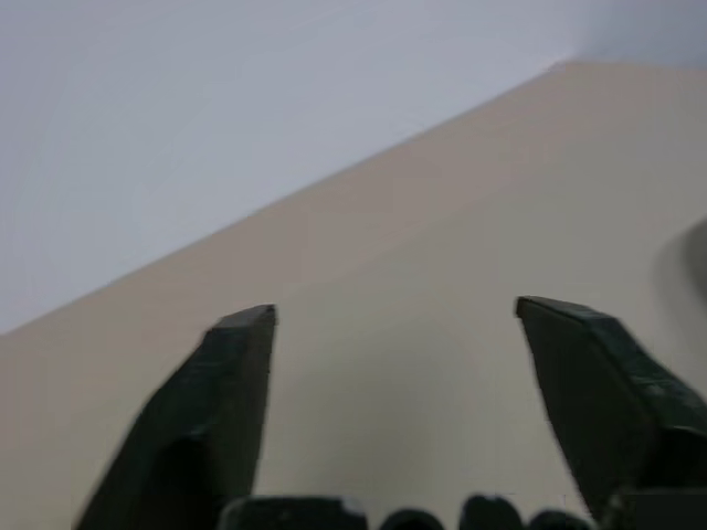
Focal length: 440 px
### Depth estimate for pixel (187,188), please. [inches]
approximately 19.0 inches

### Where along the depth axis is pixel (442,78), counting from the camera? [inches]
approximately 22.8 inches

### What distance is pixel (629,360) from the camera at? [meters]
approximately 0.067 meters

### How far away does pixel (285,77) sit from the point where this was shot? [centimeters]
approximately 47.8 centimeters

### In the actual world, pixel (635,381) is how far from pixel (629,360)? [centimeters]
approximately 0.4 centimeters

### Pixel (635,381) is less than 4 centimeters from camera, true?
no

